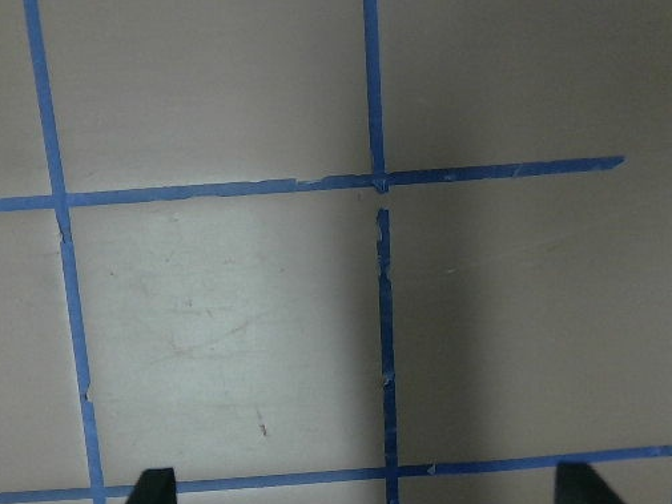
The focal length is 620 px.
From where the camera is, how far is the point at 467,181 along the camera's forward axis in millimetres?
471

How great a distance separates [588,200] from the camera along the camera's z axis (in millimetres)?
480

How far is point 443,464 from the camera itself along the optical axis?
20.11 inches

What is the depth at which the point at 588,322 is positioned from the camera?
1.630ft

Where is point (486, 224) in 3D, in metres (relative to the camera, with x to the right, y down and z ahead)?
(0.115, -0.021, 0.478)

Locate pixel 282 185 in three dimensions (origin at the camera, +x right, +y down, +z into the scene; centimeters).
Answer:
(-4.0, -5.0, 46.3)

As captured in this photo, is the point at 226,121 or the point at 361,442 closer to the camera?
the point at 226,121

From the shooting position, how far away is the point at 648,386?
1.672 feet

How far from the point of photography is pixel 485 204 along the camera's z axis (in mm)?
475

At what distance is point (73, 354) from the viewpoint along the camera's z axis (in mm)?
476

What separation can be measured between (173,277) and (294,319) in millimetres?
99

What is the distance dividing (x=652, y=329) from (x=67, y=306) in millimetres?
462

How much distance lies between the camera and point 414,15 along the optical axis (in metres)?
0.448

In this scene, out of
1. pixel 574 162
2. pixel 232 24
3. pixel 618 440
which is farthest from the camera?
pixel 618 440

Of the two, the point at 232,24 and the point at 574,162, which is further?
the point at 574,162

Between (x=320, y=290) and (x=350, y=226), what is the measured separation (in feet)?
0.181

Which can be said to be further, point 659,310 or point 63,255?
point 659,310

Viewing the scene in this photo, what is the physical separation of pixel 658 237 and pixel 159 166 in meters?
0.386

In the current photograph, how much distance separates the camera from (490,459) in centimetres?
51.3

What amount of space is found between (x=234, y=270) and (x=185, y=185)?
7.4cm

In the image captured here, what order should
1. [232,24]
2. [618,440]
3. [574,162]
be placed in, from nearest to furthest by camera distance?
[232,24] < [574,162] < [618,440]

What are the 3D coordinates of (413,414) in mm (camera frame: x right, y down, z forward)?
(62, 132, 502)

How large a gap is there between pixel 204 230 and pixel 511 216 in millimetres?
235
